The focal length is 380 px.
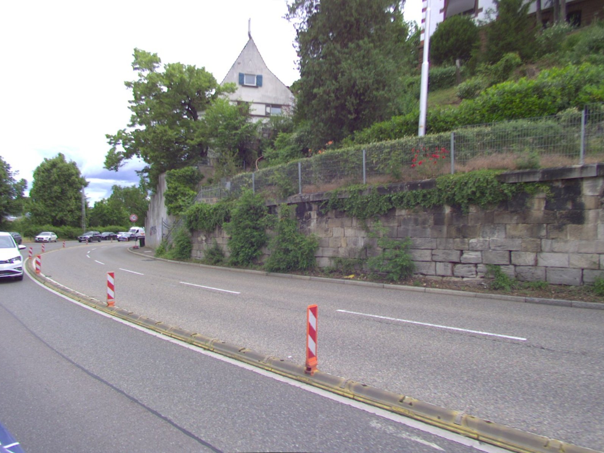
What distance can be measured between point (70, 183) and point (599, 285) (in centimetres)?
7074

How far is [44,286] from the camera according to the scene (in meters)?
10.8

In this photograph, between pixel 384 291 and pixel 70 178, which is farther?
pixel 70 178

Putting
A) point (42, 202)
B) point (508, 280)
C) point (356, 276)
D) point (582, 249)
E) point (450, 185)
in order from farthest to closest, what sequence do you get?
point (42, 202) > point (356, 276) > point (450, 185) > point (508, 280) > point (582, 249)

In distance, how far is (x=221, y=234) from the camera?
53.2 feet

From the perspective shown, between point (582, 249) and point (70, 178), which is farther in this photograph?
point (70, 178)

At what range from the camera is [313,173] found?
1324 cm

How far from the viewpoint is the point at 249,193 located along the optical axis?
1420 cm

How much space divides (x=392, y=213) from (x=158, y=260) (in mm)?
15591

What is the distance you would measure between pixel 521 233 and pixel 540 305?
1.57 meters

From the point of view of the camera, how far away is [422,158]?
1031 cm

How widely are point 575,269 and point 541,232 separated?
36.6 inches

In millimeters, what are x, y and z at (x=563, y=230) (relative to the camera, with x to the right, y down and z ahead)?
(5363, 88, 8111)

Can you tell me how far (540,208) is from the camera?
27.4 feet

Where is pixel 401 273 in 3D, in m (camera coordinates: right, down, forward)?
(2.62, 1.22, 10.14)

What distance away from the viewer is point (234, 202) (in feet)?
50.6

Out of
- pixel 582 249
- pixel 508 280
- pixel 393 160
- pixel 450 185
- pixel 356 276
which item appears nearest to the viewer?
pixel 582 249

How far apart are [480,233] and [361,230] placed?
320 centimetres

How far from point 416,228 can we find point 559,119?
3.83 meters

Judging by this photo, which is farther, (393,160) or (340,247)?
(340,247)

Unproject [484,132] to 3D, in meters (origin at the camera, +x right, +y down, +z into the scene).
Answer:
(4.54, -2.28, 9.69)

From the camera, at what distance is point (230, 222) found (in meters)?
15.6

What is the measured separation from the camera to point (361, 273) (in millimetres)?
11087
